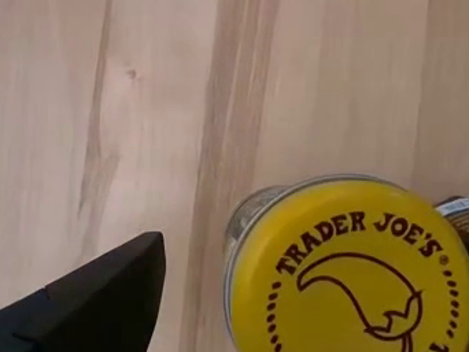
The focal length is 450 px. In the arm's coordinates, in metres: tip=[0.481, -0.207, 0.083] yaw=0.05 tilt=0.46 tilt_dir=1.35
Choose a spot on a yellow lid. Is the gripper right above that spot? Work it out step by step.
Yellow lid: pixel (353, 288)
Where the gripper would land: (298, 255)
Error right in the picture ~ 0.005 m
Error up in the picture ~ -0.004 m
Picture right, in the arm's axes = (cos(yaw), sin(yaw)) = (cos(0.05), sin(0.05)) = (0.999, 0.050)
Picture up, in the arm's axes = (-sin(yaw), cos(yaw)) = (-0.050, 0.999)
Move = error right * picture right + error up * picture up = 0.005 * (0.999, 0.050) + (-0.004) * (-0.050, 0.999) = (0.005, -0.004) m
Goal = tip + move = (0.481, -0.207) + (0.005, -0.004) = (0.486, -0.211) m
Length of the move = sqrt(0.005**2 + (-0.004)**2) = 0.006 m
Lined up (within 0.02 m)? 0.006 < 0.02, so yes
